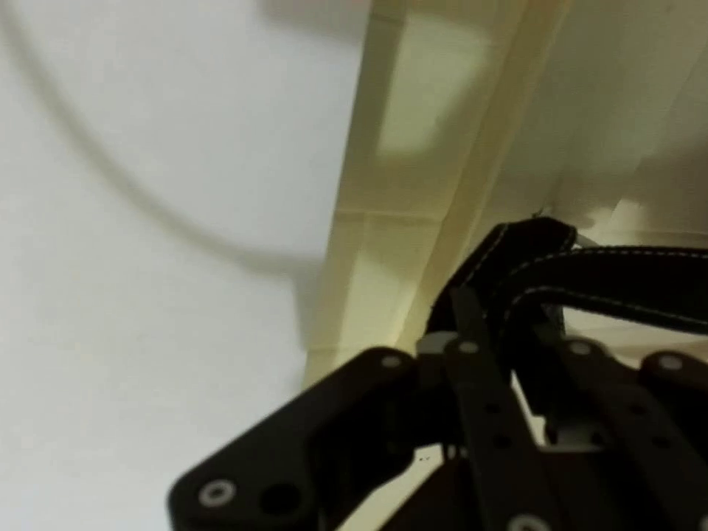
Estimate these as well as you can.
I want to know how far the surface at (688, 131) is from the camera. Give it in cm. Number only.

29.8

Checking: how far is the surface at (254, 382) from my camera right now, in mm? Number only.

168

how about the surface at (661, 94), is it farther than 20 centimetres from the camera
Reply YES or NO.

YES.

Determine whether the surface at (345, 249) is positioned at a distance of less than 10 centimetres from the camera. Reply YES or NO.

NO.

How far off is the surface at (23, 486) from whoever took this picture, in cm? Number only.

17.1

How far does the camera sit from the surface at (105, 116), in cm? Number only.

11.9

